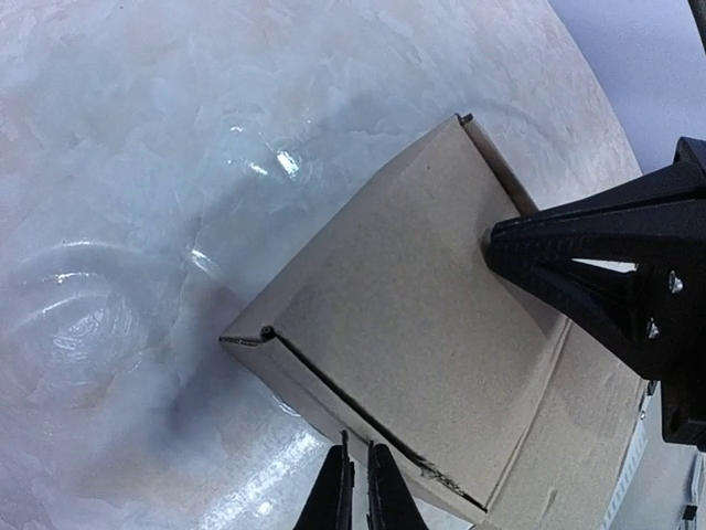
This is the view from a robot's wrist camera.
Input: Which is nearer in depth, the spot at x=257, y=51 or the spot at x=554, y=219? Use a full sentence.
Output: The nearer to the camera, of the spot at x=257, y=51 and the spot at x=554, y=219, is the spot at x=554, y=219.
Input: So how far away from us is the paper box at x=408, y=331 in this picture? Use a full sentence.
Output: The camera sees the paper box at x=408, y=331 at a depth of 10.5 centimeters.
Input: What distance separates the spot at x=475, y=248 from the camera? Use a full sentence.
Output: Seen from the camera, the spot at x=475, y=248 lies at a depth of 12.6 centimeters.
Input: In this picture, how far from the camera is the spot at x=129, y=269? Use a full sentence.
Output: Judging by eye, the spot at x=129, y=269 is 12.6 centimeters from the camera.
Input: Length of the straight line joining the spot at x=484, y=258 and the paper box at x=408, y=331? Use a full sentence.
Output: The distance separating the spot at x=484, y=258 and the paper box at x=408, y=331 is roughly 4.3 centimeters.
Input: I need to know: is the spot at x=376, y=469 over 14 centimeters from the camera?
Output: Nope.
